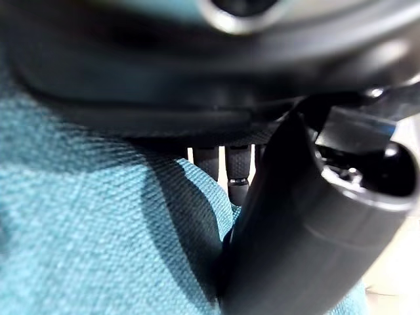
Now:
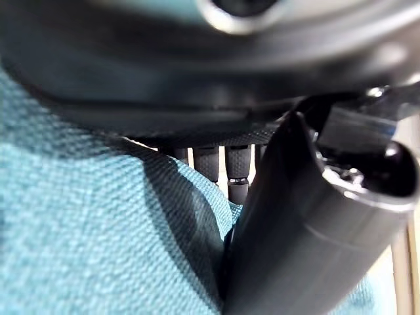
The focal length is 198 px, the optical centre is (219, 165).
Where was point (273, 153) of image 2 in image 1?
on the gripper
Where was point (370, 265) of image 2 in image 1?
on the gripper
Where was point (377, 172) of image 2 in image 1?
on the gripper
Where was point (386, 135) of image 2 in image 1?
on the gripper
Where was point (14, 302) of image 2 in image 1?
on the gripper
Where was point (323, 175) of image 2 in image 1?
on the gripper
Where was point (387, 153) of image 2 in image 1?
on the gripper
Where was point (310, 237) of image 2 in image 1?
on the gripper
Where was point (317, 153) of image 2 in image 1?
on the gripper
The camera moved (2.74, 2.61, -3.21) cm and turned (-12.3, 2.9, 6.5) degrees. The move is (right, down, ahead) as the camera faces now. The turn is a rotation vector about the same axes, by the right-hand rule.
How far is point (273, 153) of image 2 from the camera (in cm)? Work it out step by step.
Match in image 1: it moves with the camera, so can't triangulate
Depth ~ 6.7 cm
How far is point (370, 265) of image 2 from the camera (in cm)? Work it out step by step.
Match in image 1: it moves with the camera, so can't triangulate
Depth ~ 6.2 cm
